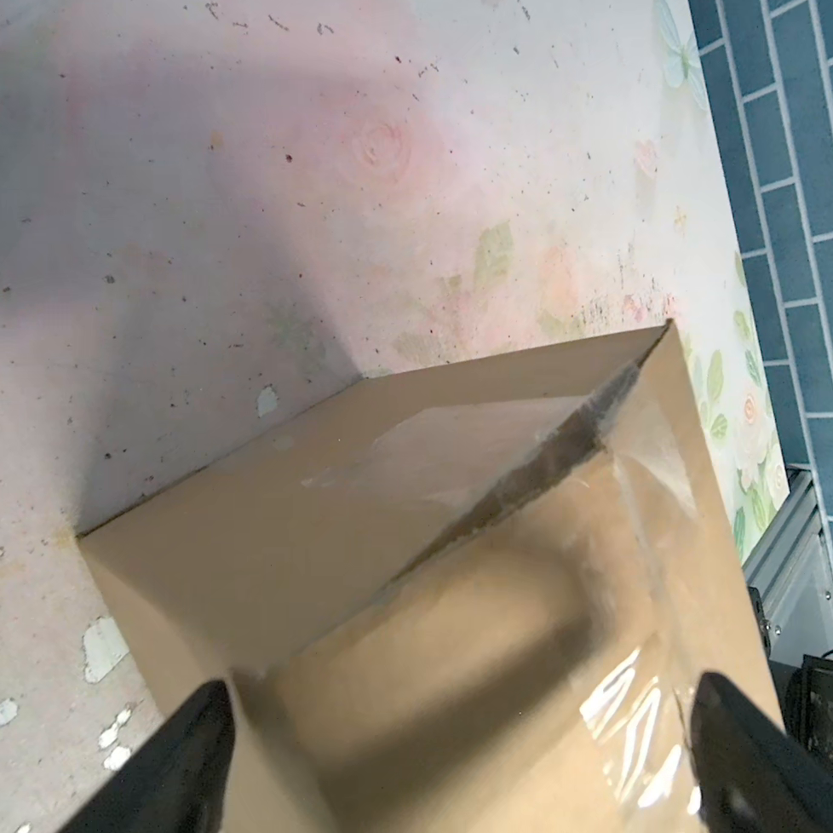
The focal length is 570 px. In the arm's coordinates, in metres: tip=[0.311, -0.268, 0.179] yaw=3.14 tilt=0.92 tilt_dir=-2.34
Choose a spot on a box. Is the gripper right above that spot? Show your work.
Box: at (449, 572)
Going straight down, the gripper lands at: (453, 704)
Gap right in the picture: about -0.001 m
Gap up in the picture: about 0.019 m
Picture right, in the arm's axes = (cos(yaw), sin(yaw)) = (cos(3.14), sin(3.14)) = (-1.000, 0.002)
Picture up, in the arm's axes = (-sin(yaw), cos(yaw)) = (-0.002, -1.000)
Move = gap right * picture right + gap up * picture up = -0.001 * (-1.000, 0.002) + 0.019 * (-0.002, -1.000) = (0.001, -0.019) m
New position = tip + move = (0.311, -0.268) + (0.001, -0.019) = (0.312, -0.287) m
Distance to move = sqrt(0.001^2 + (-0.019)^2) = 0.019 m
Lined up (within 0.02 m)? 0.019 < 0.02, so yes
